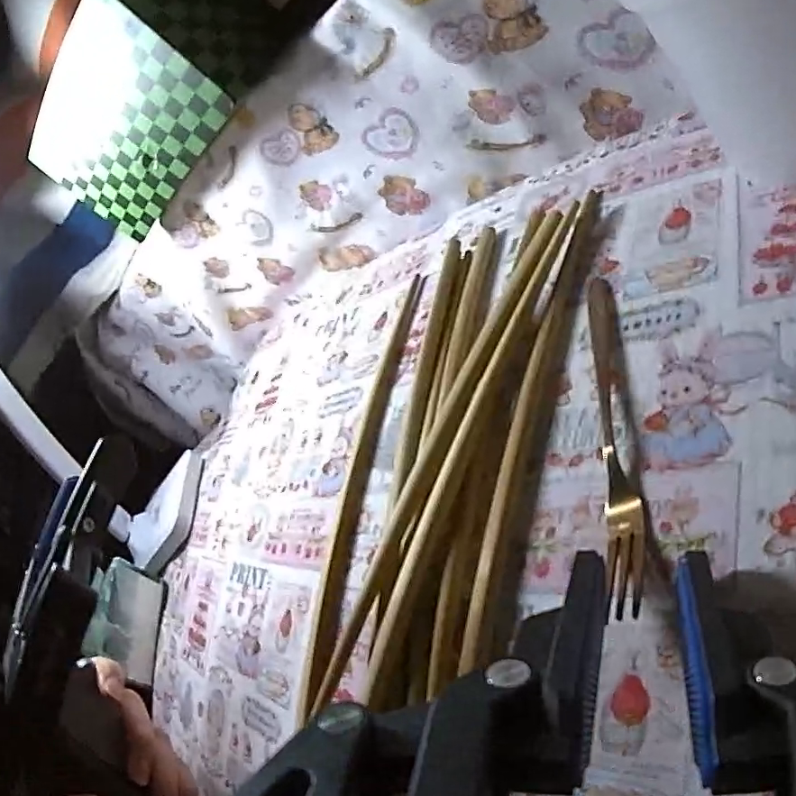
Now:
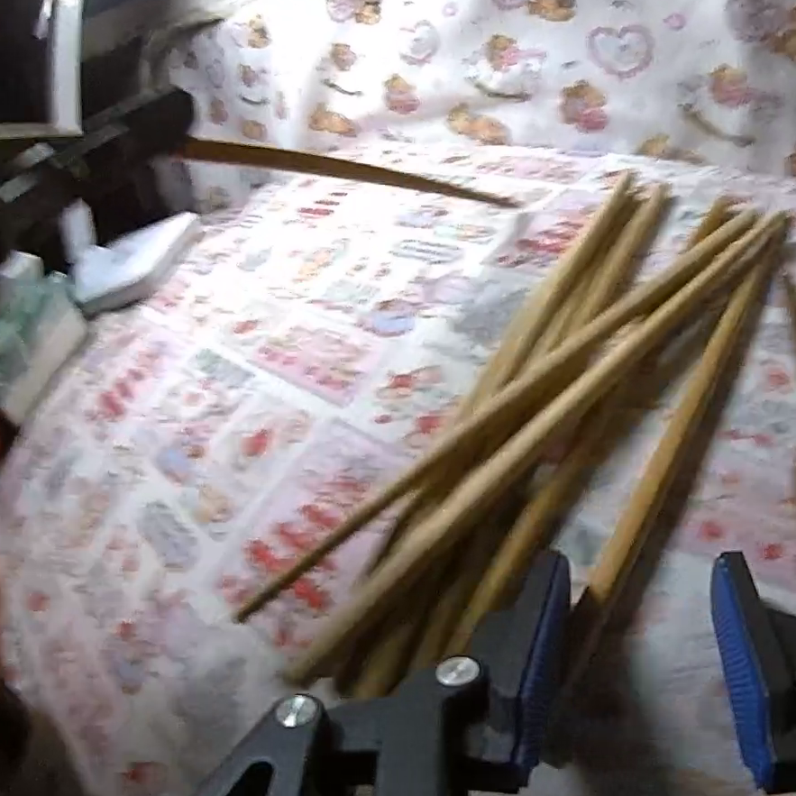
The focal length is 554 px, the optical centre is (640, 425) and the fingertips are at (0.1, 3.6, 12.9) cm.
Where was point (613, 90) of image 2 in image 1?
[411, 168]
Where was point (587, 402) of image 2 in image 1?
[454, 482]
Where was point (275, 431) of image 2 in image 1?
[292, 610]
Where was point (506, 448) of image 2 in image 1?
[409, 549]
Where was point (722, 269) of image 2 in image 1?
[534, 291]
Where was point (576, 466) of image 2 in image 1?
[466, 550]
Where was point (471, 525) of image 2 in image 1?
[404, 635]
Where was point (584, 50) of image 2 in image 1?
[368, 153]
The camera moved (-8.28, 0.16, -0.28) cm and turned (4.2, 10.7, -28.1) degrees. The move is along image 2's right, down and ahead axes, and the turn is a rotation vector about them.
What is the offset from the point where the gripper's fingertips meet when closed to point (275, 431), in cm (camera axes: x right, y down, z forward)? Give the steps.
Same point in image 1: (292, 610)
Lens distortion: too large to triangulate
Depth by eye ~ 16.8 cm
Right of the camera ~ -13.2 cm
Down from the camera ~ 0.2 cm
From the fingertips = (right, down, depth) - fingertips = (-13.2, 0.2, 16.8) - (0.1, 3.6, 12.9) = (-13.3, -3.4, 3.9) cm
If I closed now, would that point be between the fingertips? no
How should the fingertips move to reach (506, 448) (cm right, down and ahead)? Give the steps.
Same point in image 1: (409, 549)
Lens distortion: too large to triangulate
Depth by eye ~ 14.5 cm
Right of the camera = (x - centre x) * depth / focal length = (506 - 640) * 14.5 / 554 = -3.5 cm
Down from the camera = (y - centre y) * depth / focal length = (448 - 425) * 14.5 / 554 = 0.6 cm
From the fingertips = (right, down, depth) - fingertips = (-3.5, 0.6, 14.5) - (0.1, 3.6, 12.9) = (-3.6, -3.0, 1.6) cm
If I closed now, would that point be between the fingertips? no
